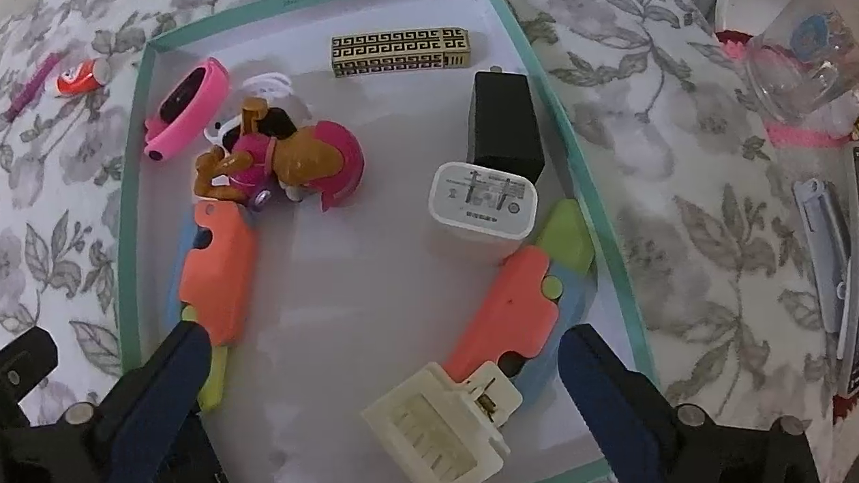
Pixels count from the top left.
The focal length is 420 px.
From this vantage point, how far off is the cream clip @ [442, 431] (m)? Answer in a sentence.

The camera is separated from the cream clip @ [442, 431] by 0.14 m.

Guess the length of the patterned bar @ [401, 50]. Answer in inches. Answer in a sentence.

The real-world length of the patterned bar @ [401, 50] comes to approximately 3 in.

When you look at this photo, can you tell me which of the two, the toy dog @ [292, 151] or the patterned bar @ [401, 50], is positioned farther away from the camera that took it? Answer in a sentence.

Comparing the toy dog @ [292, 151] with the patterned bar @ [401, 50], the object at greater depth is the patterned bar.

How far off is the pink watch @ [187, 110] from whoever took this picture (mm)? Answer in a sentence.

The camera sees the pink watch @ [187, 110] at a depth of 205 mm.

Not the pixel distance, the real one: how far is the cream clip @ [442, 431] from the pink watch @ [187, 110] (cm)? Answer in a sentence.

From the cream clip @ [442, 431] to the pink watch @ [187, 110] it is 20 cm.

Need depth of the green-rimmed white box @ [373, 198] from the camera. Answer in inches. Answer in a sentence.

Along the camera's viewing axis, the green-rimmed white box @ [373, 198] is 8 in out.

